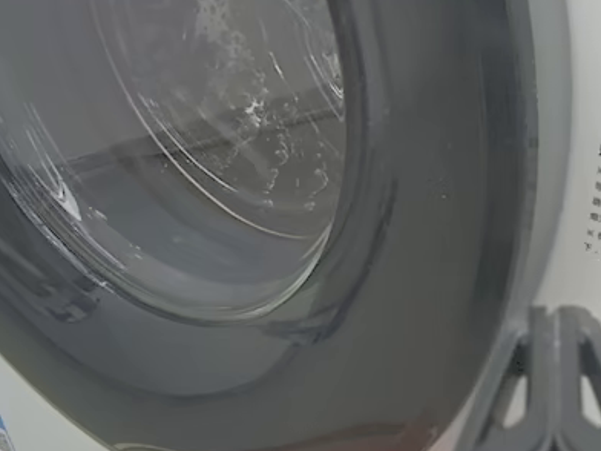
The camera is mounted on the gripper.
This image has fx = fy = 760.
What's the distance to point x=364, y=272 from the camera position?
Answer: 32.1 cm.
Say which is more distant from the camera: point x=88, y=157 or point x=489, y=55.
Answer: Point x=88, y=157.
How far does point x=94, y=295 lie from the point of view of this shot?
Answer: 46.9 cm.
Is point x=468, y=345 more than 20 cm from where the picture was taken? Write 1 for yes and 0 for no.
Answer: 1
